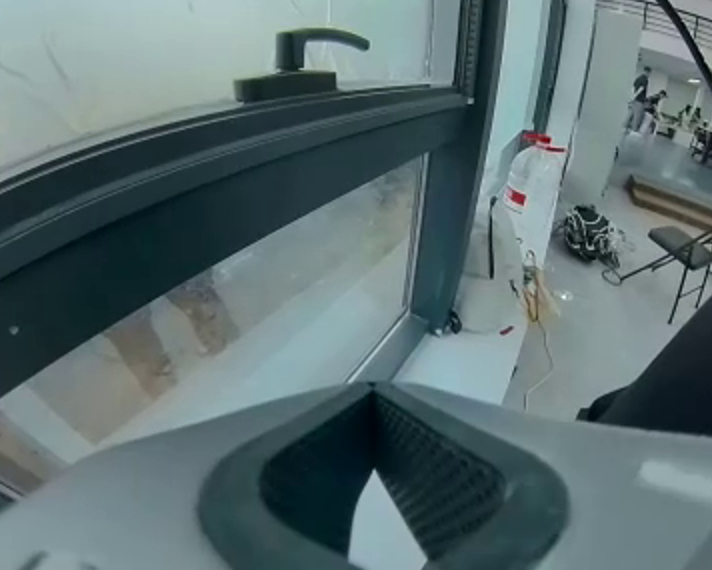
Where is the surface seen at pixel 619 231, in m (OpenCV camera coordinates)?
(2.160, -0.362, 1.956)

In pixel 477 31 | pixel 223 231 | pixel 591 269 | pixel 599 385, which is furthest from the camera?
pixel 591 269

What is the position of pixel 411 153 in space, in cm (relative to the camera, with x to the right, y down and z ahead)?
(8.1, -19.4, 41.1)

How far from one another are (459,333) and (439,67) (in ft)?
2.59

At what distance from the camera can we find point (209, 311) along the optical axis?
0.36 m

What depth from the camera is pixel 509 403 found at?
118.7cm

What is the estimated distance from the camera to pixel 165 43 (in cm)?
16.3

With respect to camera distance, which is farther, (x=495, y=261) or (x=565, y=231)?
(x=565, y=231)

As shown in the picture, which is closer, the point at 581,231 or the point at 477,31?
the point at 477,31

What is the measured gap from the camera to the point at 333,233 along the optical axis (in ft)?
1.69

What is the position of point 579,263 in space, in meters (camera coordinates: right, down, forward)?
(1.597, -0.107, 1.859)

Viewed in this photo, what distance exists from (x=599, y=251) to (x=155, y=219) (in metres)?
2.55

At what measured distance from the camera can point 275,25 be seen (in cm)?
22.0

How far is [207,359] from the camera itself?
398 millimetres

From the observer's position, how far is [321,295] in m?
0.57

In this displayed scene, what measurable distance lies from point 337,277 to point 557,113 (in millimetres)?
3033

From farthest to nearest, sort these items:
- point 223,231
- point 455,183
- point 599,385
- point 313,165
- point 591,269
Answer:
point 591,269, point 599,385, point 455,183, point 313,165, point 223,231

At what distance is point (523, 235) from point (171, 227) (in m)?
1.46

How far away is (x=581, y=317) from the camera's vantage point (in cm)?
151.6

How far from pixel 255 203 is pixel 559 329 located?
1.74 metres

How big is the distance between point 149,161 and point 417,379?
2.793 feet

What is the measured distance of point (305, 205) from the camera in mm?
279

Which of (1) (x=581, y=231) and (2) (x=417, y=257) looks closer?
(2) (x=417, y=257)
